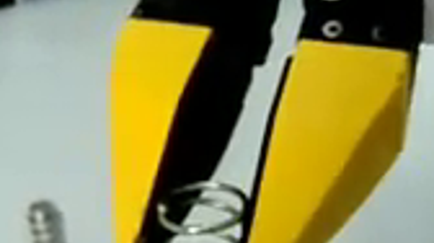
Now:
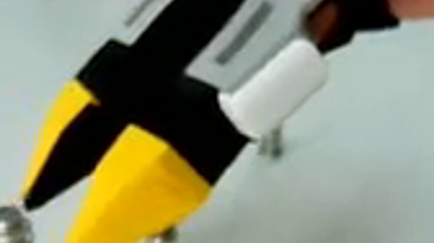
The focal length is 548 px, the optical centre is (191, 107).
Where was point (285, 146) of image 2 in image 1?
hidden
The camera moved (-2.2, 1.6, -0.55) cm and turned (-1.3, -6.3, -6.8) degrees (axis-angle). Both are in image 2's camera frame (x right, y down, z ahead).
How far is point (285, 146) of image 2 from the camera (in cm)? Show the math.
In image 1: hidden, so can't triangulate
Depth by eye: about 36.6 cm
